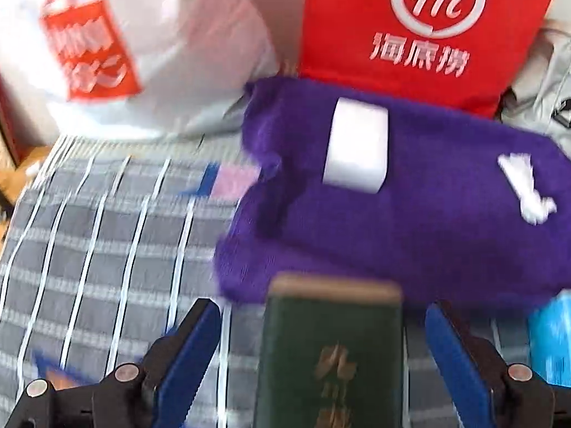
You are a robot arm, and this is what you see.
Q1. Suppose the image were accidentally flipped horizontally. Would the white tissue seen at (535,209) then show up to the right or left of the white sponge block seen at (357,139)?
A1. Left

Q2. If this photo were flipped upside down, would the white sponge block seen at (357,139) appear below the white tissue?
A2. Yes

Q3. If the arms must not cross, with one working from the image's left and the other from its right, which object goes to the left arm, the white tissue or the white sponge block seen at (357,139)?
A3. The white sponge block

